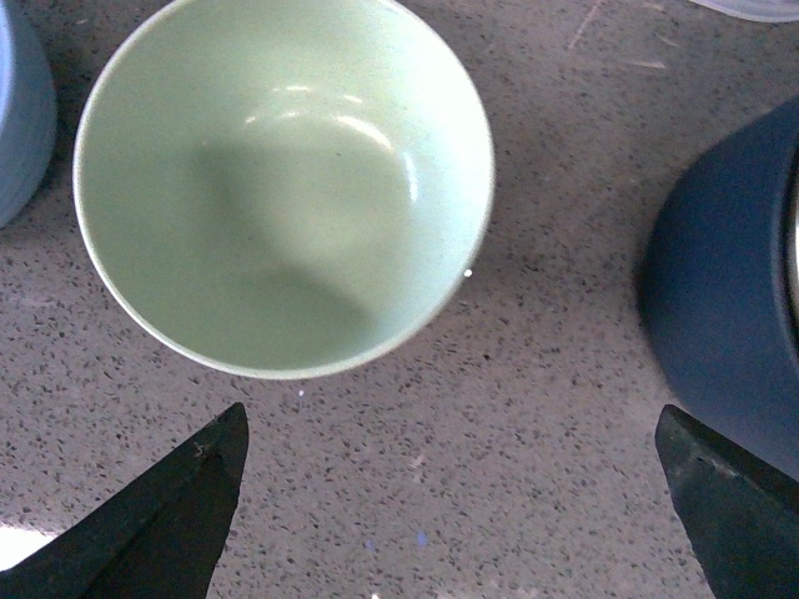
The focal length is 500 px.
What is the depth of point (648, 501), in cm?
21.0
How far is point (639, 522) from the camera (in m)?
0.21
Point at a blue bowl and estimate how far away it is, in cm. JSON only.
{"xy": [26, 80], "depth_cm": 16.9}
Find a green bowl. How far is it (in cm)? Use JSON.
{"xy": [284, 156], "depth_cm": 21.2}
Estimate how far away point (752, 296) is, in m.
0.14
